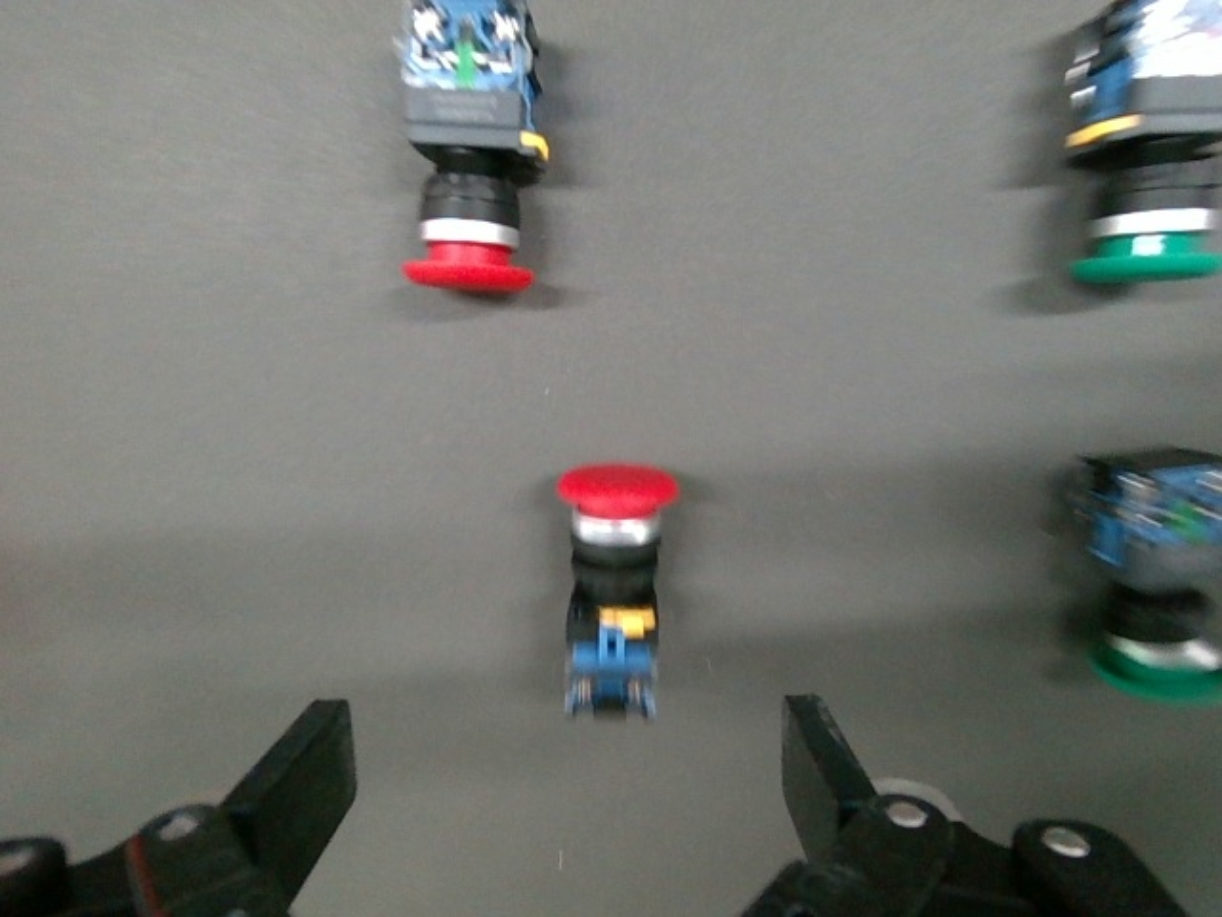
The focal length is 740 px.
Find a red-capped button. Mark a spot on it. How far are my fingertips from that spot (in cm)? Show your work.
Where the fingertips would meet: at (570, 746), depth ≈ 16.4 cm
Red-capped button: at (604, 491), depth ≈ 22.6 cm
Forward = object depth - fingertip depth = 22.6 - 16.4 = 6.2 cm
Right of the fingertips ≈ 0.6 cm
Down from the fingertips ≈ -5.5 cm
Total distance = √(forward² + right² + down²) = √(6.2² + 0.6² + (-5.5)²) = 8.3 cm
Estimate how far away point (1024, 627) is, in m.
0.264
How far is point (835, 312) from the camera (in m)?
0.241
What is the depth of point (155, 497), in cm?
26.1
